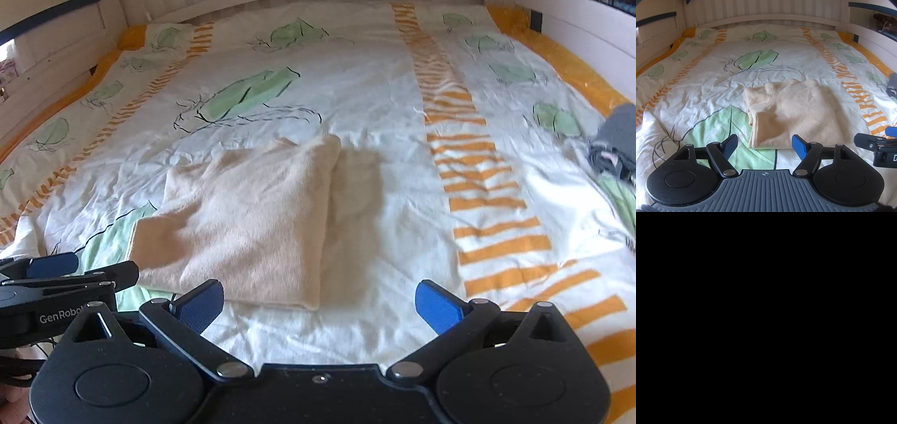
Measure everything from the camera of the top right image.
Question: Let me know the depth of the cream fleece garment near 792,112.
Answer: 24.6 cm or so.

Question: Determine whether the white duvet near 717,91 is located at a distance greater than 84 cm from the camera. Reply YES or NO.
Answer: NO.

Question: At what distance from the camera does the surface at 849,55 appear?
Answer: Roughly 65.3 cm.

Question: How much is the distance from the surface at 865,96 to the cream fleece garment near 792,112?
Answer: Around 31.5 cm.

